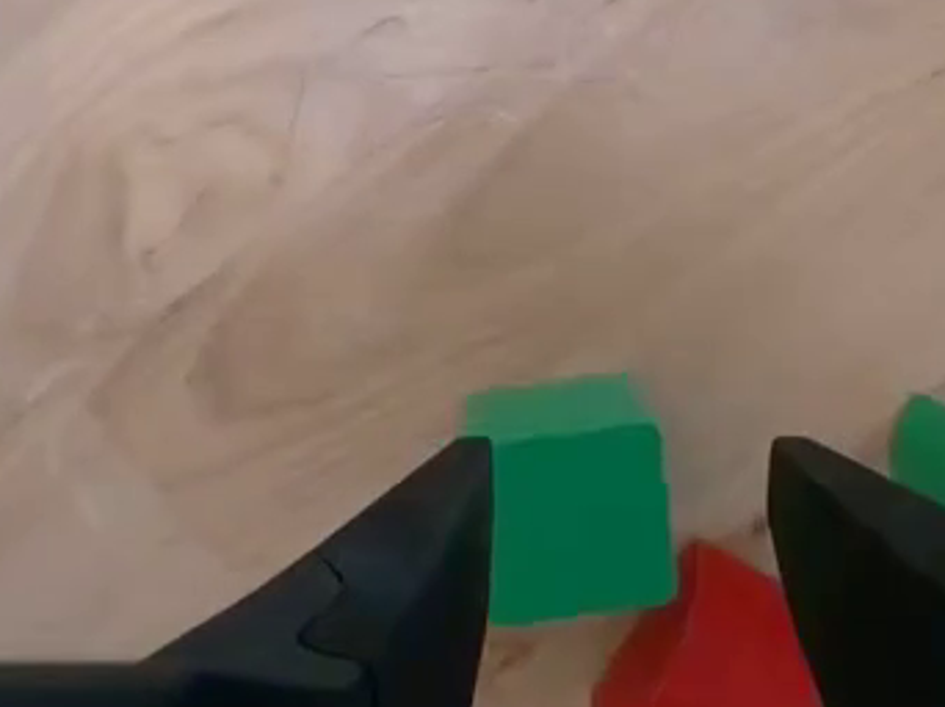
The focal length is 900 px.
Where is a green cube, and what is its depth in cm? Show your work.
Position in the image: (578, 523)
Edge pixels: (556, 383), (586, 611)
Apparent span = √((586 - 556)² + (611 - 383)²) = 230 px
True span ≈ 3.7 cm
Depth = focal length × true span / apparent span = 900 × 3.7 / 230 = 14.5 cm
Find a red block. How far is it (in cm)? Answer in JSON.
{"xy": [708, 689], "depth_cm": 15.1}
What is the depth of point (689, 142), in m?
0.153
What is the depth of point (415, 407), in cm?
15.7
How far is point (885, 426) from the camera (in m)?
0.166
